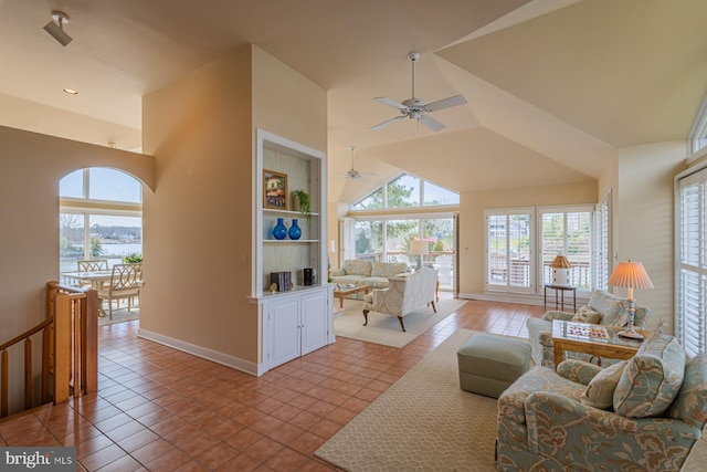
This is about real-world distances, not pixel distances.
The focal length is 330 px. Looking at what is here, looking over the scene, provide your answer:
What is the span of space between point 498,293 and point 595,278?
198 cm

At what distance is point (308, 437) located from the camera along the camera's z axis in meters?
2.50

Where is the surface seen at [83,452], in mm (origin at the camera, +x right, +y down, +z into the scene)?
(-1908, 1529, 2316)

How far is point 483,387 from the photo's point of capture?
3.11 metres

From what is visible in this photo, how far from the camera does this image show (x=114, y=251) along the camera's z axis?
8.64 metres

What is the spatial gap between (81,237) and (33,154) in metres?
5.36

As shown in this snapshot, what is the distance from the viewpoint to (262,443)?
242 centimetres

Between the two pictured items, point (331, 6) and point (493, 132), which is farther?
point (493, 132)

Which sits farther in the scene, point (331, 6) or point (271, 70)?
point (271, 70)

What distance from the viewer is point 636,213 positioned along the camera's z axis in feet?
13.4

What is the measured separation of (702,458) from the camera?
2.26 meters

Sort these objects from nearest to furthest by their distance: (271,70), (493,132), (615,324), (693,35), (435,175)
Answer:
(693,35), (615,324), (271,70), (493,132), (435,175)

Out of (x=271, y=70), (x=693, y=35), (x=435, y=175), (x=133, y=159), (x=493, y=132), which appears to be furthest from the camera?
(x=435, y=175)

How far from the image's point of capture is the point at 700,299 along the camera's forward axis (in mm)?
3264

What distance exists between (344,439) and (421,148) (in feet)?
21.1

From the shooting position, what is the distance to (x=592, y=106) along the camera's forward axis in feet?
12.1

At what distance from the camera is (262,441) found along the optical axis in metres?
2.44

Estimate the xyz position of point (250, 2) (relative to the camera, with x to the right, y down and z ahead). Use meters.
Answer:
(-0.94, -2.13, 3.00)

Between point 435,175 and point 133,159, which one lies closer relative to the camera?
point 133,159

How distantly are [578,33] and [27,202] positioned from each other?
19.5 ft

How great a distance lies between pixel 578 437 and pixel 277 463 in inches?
72.6

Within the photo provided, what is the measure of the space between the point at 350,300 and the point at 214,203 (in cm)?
500

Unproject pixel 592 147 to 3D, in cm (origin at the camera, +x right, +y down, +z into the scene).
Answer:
(341, -126, 468)
